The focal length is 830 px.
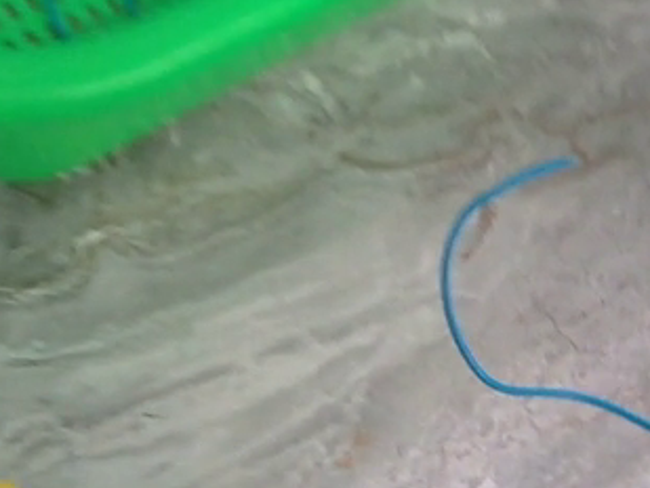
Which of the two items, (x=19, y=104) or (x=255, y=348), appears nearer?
(x=19, y=104)

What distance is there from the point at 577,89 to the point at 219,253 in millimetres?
145

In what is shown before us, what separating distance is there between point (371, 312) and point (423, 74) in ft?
0.290

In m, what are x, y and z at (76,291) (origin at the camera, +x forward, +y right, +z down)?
(0.225, -0.065, 0.012)

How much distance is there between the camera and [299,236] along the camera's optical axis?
245 millimetres

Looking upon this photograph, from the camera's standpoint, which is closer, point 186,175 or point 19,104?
point 19,104

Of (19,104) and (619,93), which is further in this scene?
(619,93)

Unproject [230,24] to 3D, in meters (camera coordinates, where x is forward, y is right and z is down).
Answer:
(0.151, -0.017, -0.040)

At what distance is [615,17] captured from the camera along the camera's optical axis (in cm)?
31.1

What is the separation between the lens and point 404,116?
0.270m

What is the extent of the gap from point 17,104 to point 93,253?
97 millimetres

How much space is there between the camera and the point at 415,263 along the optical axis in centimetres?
24.9

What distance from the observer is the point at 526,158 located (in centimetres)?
27.4

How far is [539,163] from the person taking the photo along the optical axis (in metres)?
0.275

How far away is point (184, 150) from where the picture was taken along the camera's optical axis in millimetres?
247

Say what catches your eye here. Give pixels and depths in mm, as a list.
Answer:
- bare table (215, 411): 220 mm

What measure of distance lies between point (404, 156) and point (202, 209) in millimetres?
67

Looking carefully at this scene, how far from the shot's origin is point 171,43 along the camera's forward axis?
0.481ft
